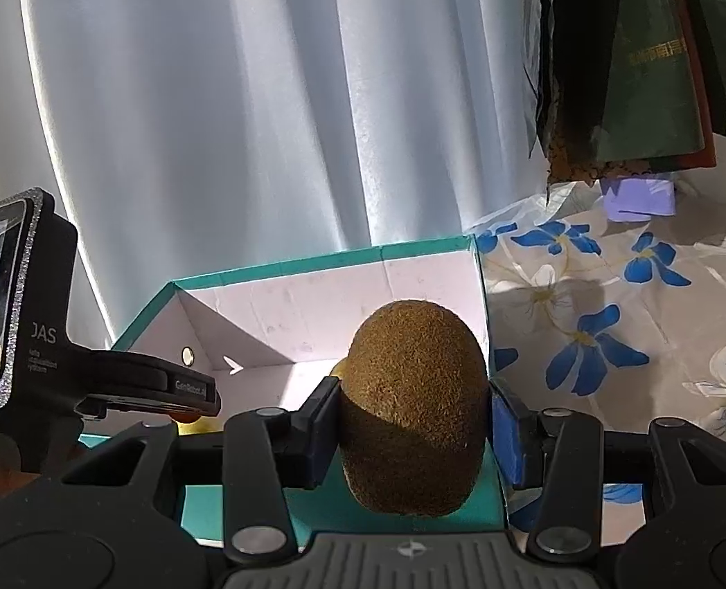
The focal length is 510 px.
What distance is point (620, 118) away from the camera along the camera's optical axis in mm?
370

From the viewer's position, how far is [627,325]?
1.357ft

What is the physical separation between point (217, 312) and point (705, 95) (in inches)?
18.67

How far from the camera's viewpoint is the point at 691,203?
557 millimetres

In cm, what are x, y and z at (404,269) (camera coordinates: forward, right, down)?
(43.1, 3.5, -2.1)

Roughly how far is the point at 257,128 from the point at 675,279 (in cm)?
47.5

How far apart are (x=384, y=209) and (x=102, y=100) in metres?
0.355

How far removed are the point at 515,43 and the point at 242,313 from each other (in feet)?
1.409

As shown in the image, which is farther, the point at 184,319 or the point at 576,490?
the point at 184,319

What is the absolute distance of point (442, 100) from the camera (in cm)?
55.8

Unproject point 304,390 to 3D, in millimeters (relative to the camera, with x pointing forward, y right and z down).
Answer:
(462, -54, 87)

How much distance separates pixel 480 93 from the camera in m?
0.567

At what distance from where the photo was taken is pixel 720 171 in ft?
1.677

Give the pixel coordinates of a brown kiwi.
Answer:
(415, 410)

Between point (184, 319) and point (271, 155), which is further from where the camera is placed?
point (271, 155)

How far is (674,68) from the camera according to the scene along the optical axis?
30.5 centimetres

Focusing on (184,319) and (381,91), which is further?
(381,91)

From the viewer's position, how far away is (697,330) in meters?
0.384
